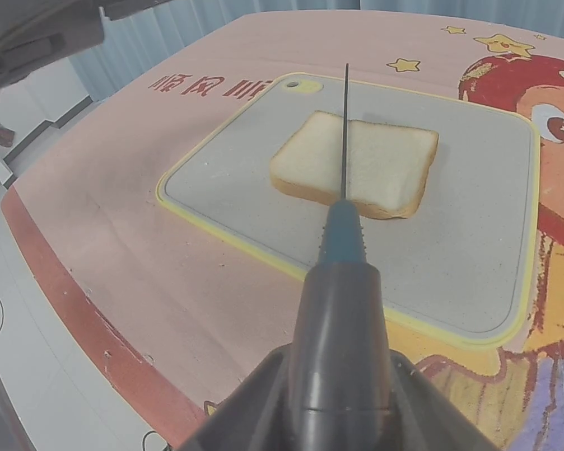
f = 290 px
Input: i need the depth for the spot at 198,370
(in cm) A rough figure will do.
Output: About 14 centimeters.
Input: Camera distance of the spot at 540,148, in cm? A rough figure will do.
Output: Roughly 16 centimeters from the viewpoint.
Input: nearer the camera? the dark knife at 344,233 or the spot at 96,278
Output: The dark knife at 344,233 is in front.
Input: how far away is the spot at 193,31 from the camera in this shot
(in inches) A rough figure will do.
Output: Approximately 51 inches.
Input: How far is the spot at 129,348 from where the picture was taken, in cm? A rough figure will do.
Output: It's roughly 15 centimeters from the lens.
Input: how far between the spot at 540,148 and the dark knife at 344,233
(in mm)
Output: I'd say 200 millimeters.
